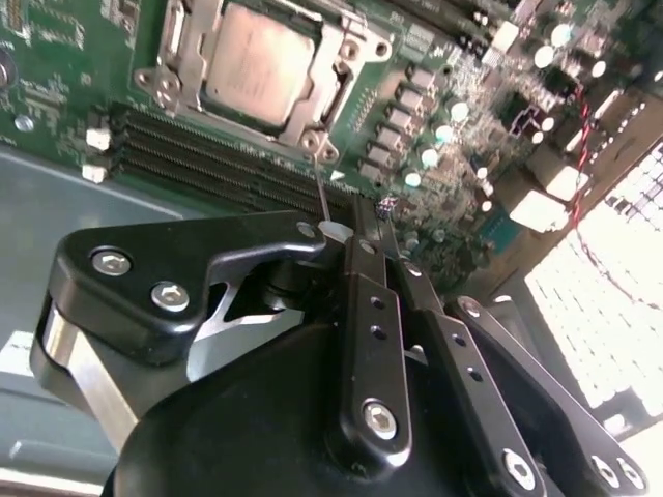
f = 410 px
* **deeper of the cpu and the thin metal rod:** the thin metal rod
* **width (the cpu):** 4.1 cm
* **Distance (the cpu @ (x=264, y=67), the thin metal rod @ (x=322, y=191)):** 6.9 cm
